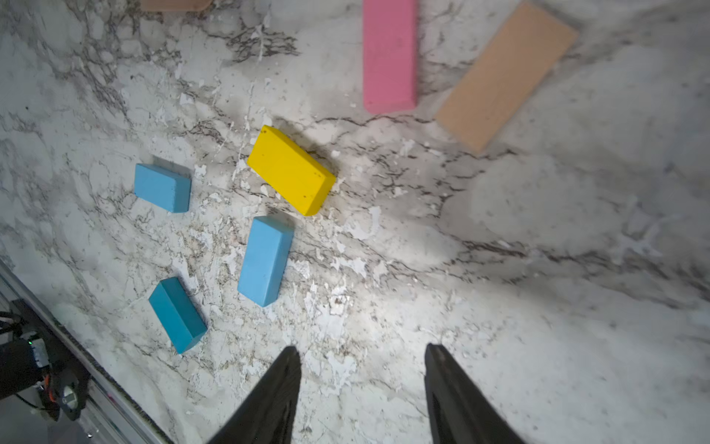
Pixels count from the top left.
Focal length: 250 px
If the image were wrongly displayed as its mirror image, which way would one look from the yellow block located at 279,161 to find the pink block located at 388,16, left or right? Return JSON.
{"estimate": "left"}
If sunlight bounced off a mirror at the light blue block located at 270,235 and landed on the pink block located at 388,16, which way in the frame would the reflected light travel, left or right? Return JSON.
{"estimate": "right"}
